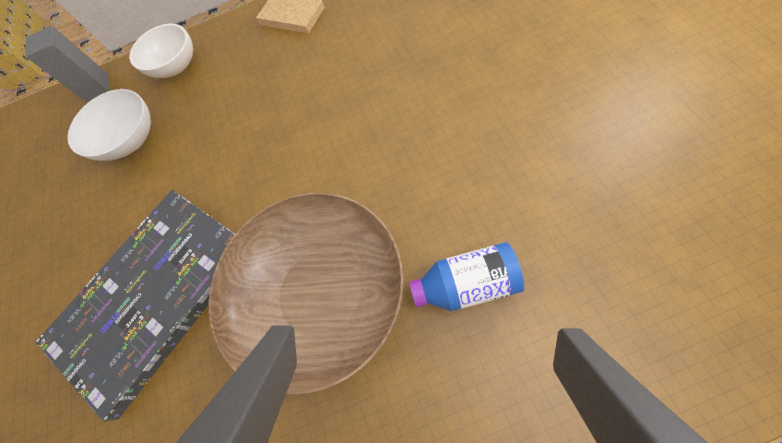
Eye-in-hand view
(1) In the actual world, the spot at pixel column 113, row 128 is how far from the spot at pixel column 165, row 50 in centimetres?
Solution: 17.9
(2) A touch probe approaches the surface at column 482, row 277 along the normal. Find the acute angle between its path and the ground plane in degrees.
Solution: 74
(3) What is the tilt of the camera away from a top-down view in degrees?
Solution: 24
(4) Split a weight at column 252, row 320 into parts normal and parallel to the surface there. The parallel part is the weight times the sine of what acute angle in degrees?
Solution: 29
